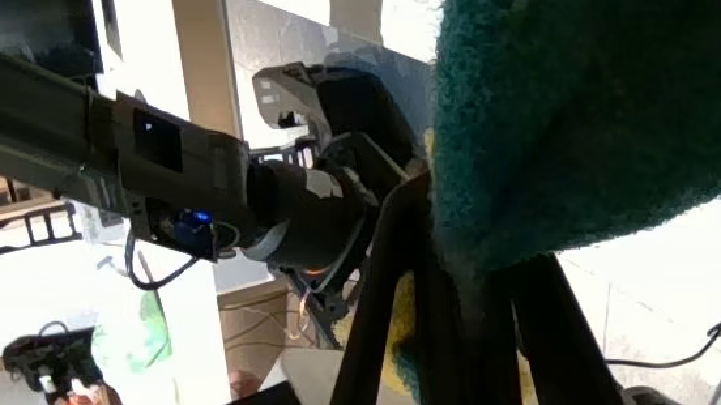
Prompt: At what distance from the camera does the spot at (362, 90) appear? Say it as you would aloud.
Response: two hundred thirty-seven centimetres

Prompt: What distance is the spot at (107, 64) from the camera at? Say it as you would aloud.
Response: one hundred fifty-one centimetres

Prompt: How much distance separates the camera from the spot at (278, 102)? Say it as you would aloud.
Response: two hundred fifty-four centimetres

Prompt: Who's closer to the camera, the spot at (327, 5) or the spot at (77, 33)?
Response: the spot at (327, 5)

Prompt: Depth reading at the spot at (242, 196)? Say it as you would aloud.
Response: sixty-three centimetres

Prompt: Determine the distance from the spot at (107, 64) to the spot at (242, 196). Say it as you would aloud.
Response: ninety-eight centimetres

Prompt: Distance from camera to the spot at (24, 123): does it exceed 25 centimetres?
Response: yes

